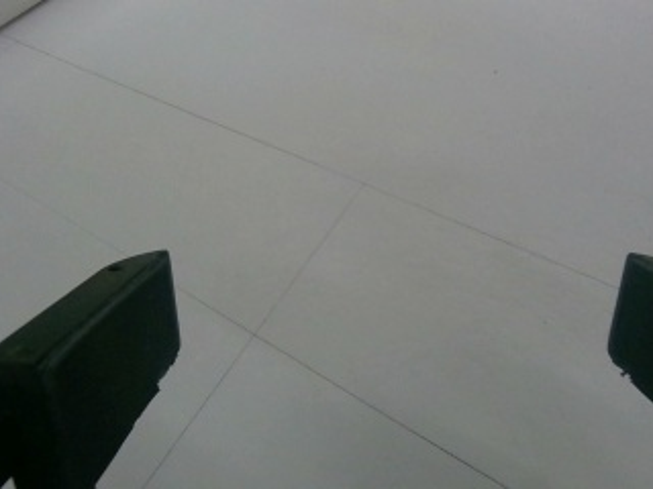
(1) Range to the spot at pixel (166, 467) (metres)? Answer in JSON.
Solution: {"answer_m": 0.172}
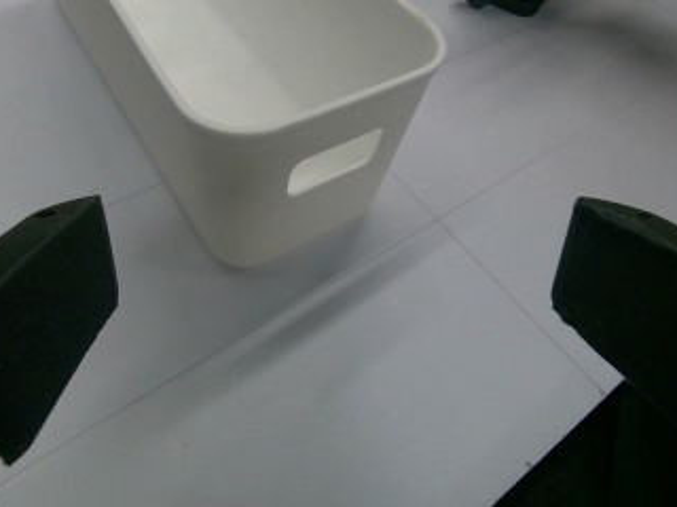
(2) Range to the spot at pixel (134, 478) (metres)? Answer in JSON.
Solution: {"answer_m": 0.159}
